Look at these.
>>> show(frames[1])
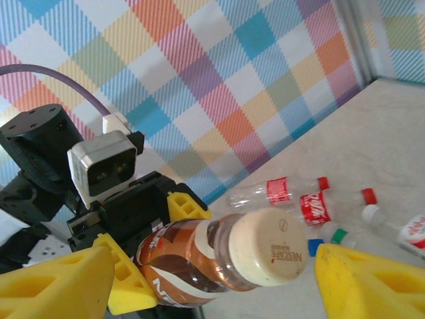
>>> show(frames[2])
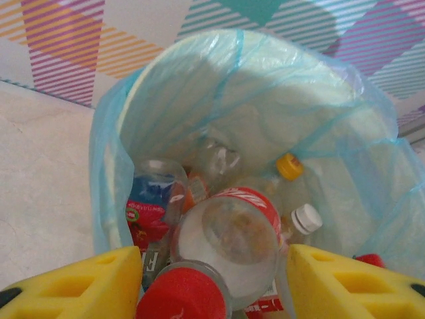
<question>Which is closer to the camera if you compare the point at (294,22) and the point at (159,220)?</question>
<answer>the point at (159,220)</answer>
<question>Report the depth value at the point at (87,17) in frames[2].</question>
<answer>30.9 cm</answer>
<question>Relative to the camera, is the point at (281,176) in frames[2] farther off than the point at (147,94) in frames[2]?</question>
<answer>yes</answer>
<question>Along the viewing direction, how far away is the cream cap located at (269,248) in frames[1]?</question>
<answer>10.5 cm</answer>
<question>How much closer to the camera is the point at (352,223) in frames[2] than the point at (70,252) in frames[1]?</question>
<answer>21.4 cm</answer>
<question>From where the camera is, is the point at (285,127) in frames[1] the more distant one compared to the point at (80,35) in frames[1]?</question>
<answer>yes</answer>
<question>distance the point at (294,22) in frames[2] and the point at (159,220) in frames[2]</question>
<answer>26.6 cm</answer>
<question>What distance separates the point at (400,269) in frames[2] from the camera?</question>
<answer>21.0 cm</answer>
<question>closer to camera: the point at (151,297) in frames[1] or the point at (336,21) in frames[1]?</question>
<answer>the point at (151,297) in frames[1]</answer>
